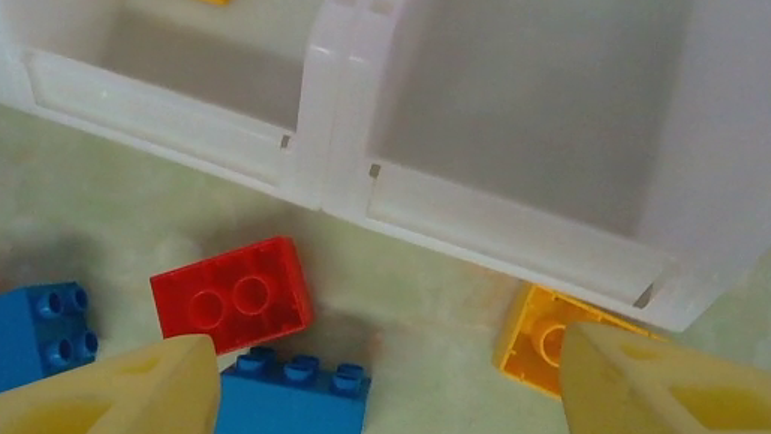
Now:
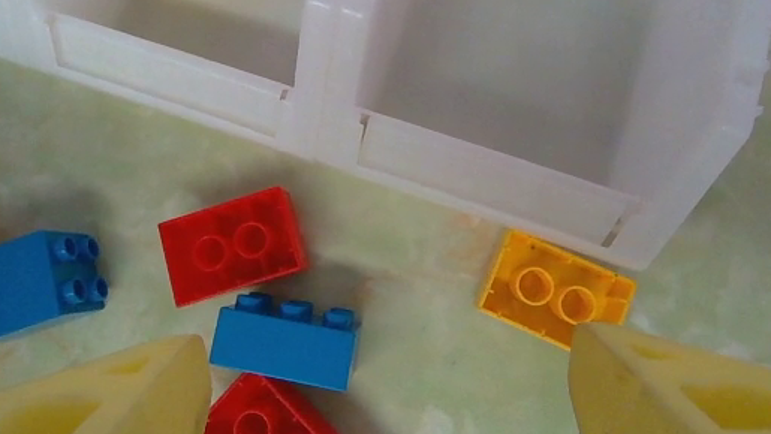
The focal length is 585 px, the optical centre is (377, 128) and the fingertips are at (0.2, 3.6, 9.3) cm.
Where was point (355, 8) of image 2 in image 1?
[364, 55]
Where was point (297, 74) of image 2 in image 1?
[299, 122]
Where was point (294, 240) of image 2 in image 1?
[298, 295]
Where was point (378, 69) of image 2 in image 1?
[388, 109]
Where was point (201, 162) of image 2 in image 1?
[196, 202]
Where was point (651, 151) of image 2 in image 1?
[690, 203]
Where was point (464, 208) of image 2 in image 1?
[482, 263]
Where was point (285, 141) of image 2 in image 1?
[287, 190]
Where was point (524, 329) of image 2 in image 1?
[549, 394]
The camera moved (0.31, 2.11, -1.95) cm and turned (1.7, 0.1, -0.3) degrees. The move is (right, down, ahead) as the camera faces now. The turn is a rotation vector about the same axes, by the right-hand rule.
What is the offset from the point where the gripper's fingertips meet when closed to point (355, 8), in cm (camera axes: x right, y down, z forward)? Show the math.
In image 1: (364, 55)
Lens distortion: small
Corrected for the turn = (364, 55) rotated by (-1.7, -0.1, 0.3) degrees = (363, 72)
Shift in y = 72 - 8 = 64 px
Pixels from centre = 72 - 128 = -56 px
Depth = (focal length * move down - pixels from centre * move ahead) / shift = (585 * 2.11 - (-56) * (-1.95)) / 64 = (1234.35 - 109.2) / 64 = 1125.15 / 64 = 17.6 cm
Right of the camera = (x - centre x) * depth / focal length = (355 - 377) * 17.6 / 585 = -0.7 cm
Down from the camera = (y - centre y) * depth / focal length = (8 - 128) * 17.6 / 585 = -3.6 cm
Offset = (right, down, depth) - fingertips = (-0.7, -3.6, 17.6) - (0.2, 3.6, 9.3) = (-0.9, -7.2, 8.3) cm
Would the fingertips close on that exact spot? no
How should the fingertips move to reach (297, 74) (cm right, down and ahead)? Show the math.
In image 1: (299, 122)
Lens distortion: small
Corrected for the turn = (299, 122) rotated by (-1.7, -0.1, 0.3) degrees = (298, 139)
Shift in y = 139 - 74 = 65 px
Pixels from centre = 139 - 128 = 11 px
Depth = (focal length * move down - pixels from centre * move ahead) / shift = (585 * 2.11 - 11 * (-1.95)) / 65 = (1234.35 - (-21.45)) / 65 = 1255.8 / 65 = 19.3 cm
Right of the camera = (x - centre x) * depth / focal length = (297 - 377) * 19.3 / 585 = -2.6 cm
Down from the camera = (y - centre y) * depth / focal length = (74 - 128) * 19.3 / 585 = -1.8 cm
Offset = (right, down, depth) - fingertips = (-2.6, -1.8, 19.3) - (0.2, 3.6, 9.3) = (-2.8, -5.4, 10.0) cm
Would the fingertips close on that exact spot? no
